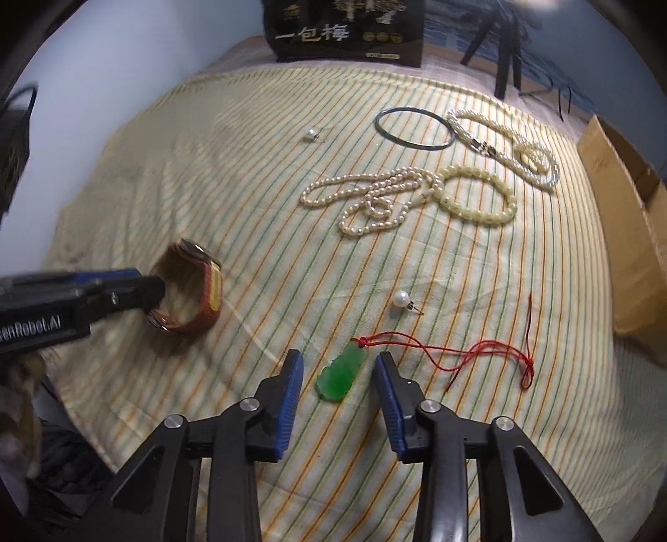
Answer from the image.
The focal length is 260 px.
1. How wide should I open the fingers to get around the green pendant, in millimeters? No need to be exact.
~15 mm.
